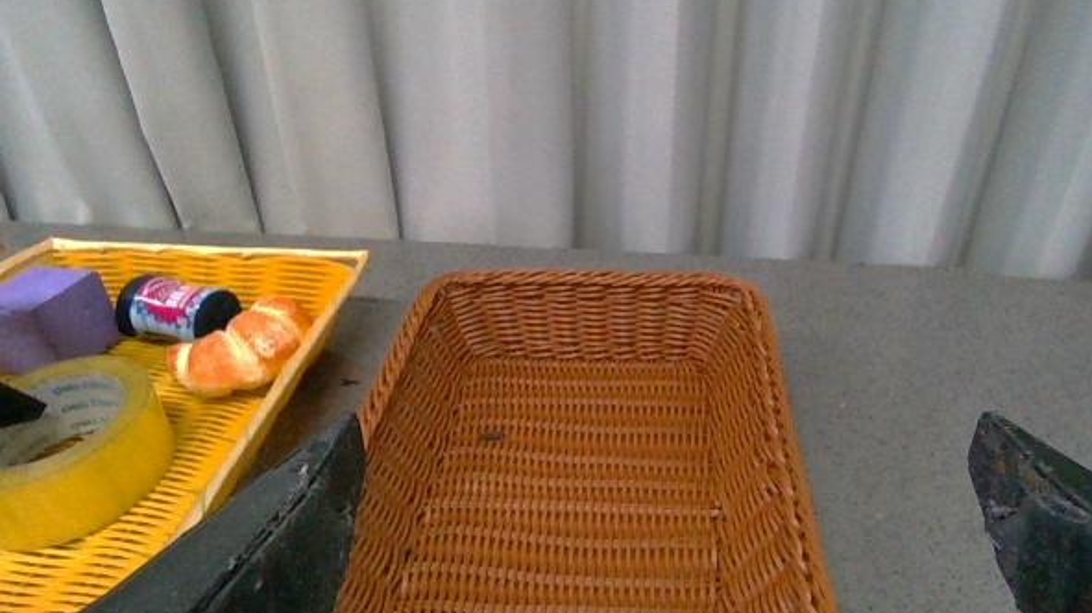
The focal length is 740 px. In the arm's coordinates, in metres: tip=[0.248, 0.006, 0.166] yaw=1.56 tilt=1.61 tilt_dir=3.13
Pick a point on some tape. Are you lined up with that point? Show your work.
Tape: pixel (63, 495)
Spot straight below the gripper: below the picture
Error right in the picture ≈ -0.303 m
Error up in the picture ≈ 0.213 m
Picture right, in the arm's axes = (cos(yaw), sin(yaw)) = (cos(1.56), sin(1.56)) = (0.011, 1.000)
Picture up, in the arm's axes = (-sin(yaw), cos(yaw)) = (-1.000, 0.011)
Move = error right × picture right + error up × picture up = -0.303 × (0.011, 1.000) + 0.213 × (-1.000, 0.011) = (-0.216, -0.301) m
New position = tip + move = (0.248, 0.006) + (-0.216, -0.301) = (0.032, -0.295) m
Distance to move = √((-0.216)² + (-0.301)²) = 0.370 m
Lined up (within 0.02 m)? 0.370 ≥ 0.02, so no
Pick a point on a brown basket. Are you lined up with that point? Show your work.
Brown basket: pixel (584, 516)
Spot straight below the gripper: below the picture
Error right in the picture ≈ -0.019 m
Error up in the picture ≈ 0.227 m
Picture right, in the arm's axes = (cos(yaw), sin(yaw)) = (cos(1.56), sin(1.56)) = (0.011, 1.000)
Picture up, in the arm's axes = (-sin(yaw), cos(yaw)) = (-1.000, 0.011)
Move = error right × picture right + error up × picture up = -0.019 × (0.011, 1.000) + 0.227 × (-1.000, 0.011) = (-0.227, -0.017) m
New position = tip + move = (0.248, 0.006) + (-0.227, -0.017) = (0.021, -0.011) m
Distance to move = √((-0.227)² + (-0.017)²) = 0.228 m
Lined up (within 0.02 m)? 0.228 ≥ 0.02, so no
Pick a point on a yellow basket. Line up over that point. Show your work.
Yellow basket: pixel (47, 584)
Spot straight below the gripper: below the picture
Error right in the picture ≈ -0.305 m
Error up in the picture ≈ 0.184 m
Picture right, in the arm's axes = (cos(yaw), sin(yaw)) = (cos(1.56), sin(1.56)) = (0.011, 1.000)
Picture up, in the arm's axes = (-sin(yaw), cos(yaw)) = (-1.000, 0.011)
Move = error right × picture right + error up × picture up = -0.305 × (0.011, 1.000) + 0.184 × (-1.000, 0.011) = (-0.187, -0.303) m
New position = tip + move = (0.248, 0.006) + (-0.187, -0.303) = (0.061, -0.297) m
Distance to move = √((-0.187)² + (-0.303)²) = 0.356 m
Lined up before moving (within 0.02 m)? 0.356 ≥ 0.02, so no
